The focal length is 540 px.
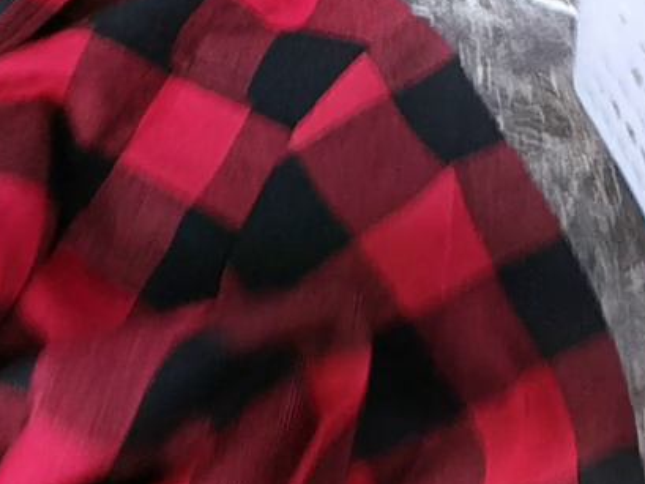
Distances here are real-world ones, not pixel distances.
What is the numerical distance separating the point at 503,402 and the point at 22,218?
16.8 centimetres

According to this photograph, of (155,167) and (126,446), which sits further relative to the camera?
(155,167)

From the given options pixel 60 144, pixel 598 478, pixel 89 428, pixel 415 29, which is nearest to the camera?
pixel 89 428

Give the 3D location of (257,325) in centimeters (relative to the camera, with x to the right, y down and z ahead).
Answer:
(-1.9, 2.4, 15.4)

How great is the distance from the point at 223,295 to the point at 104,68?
0.091 metres

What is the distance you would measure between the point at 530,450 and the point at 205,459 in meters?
0.105

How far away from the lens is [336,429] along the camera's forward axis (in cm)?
14.8

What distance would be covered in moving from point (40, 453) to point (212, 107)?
13.0 centimetres

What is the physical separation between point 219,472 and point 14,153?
124 millimetres

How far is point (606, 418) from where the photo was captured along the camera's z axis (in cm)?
16.3

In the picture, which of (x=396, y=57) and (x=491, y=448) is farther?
(x=396, y=57)

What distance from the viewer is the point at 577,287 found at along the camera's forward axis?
0.571 ft

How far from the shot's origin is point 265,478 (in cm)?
13.0

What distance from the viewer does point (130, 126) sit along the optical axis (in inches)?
7.37

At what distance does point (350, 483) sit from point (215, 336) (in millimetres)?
67

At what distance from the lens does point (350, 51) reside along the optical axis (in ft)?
0.637

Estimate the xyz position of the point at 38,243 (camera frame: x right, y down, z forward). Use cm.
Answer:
(-9.3, -0.1, 16.1)

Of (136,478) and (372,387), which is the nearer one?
(136,478)

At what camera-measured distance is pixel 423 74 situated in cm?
19.3

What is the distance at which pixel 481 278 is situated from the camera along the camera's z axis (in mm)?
176

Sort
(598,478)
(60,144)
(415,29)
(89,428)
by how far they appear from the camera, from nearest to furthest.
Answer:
(89,428) < (598,478) < (60,144) < (415,29)

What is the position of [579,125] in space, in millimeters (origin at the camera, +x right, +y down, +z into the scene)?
(99, -46, 190)

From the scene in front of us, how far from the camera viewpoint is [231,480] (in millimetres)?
127
